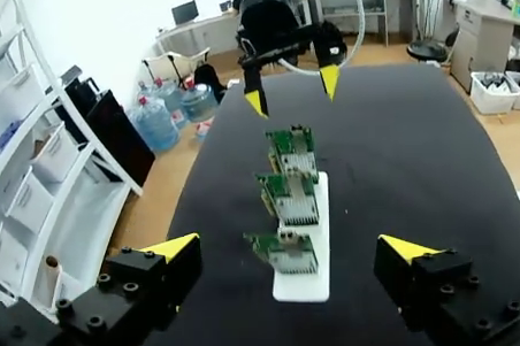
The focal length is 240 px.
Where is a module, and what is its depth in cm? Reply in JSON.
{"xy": [290, 145], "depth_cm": 33.9}
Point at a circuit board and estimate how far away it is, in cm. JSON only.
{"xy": [288, 248], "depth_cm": 23.0}
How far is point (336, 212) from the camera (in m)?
0.386
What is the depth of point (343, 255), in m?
0.331
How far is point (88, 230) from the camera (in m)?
1.151
